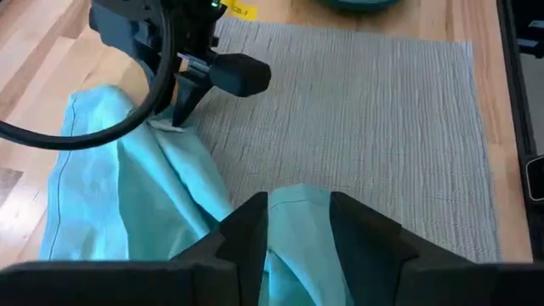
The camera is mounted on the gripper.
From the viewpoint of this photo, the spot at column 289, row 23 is 15.7 in away.
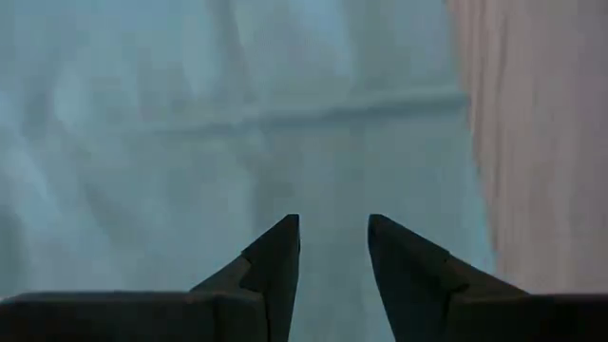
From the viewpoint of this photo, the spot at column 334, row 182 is 6.1 in away.
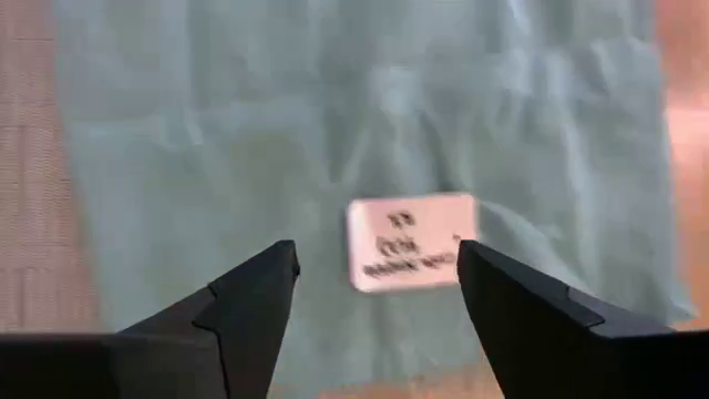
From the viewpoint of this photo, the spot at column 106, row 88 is 5.5 in away.
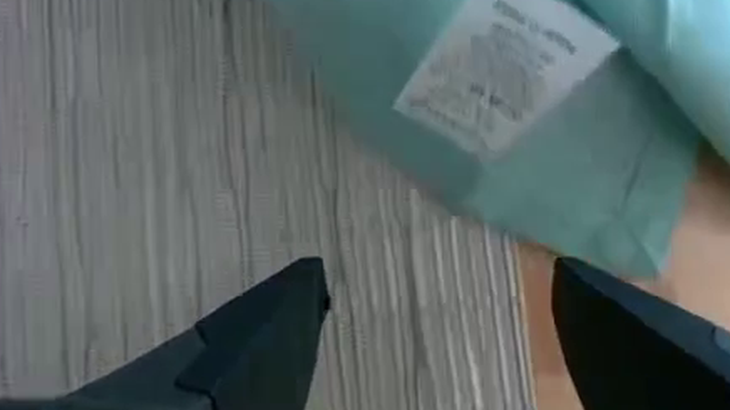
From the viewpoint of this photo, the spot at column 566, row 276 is 3.8 in away.
